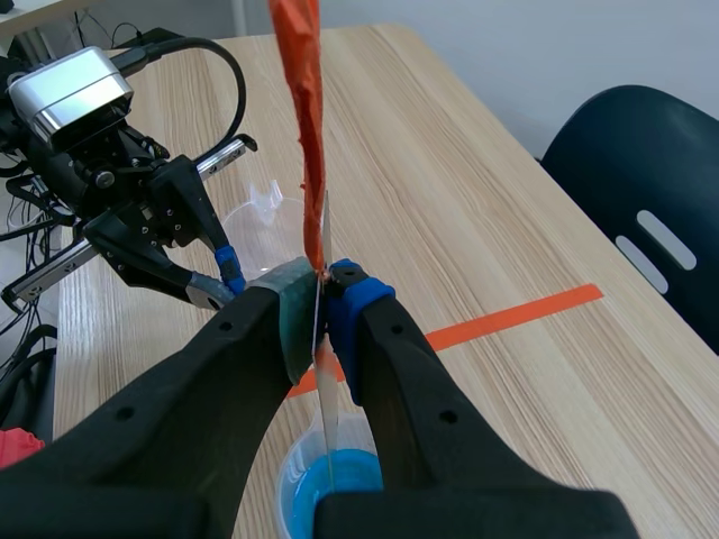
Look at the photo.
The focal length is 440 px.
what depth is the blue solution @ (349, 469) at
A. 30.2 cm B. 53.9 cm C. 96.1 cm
A
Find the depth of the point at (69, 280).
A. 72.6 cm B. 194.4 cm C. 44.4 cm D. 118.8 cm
C
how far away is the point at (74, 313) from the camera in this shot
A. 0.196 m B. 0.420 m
B
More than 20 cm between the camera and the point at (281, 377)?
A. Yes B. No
B
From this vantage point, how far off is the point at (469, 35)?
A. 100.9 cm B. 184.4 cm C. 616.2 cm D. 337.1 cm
A
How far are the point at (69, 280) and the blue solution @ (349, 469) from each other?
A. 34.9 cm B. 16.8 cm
A
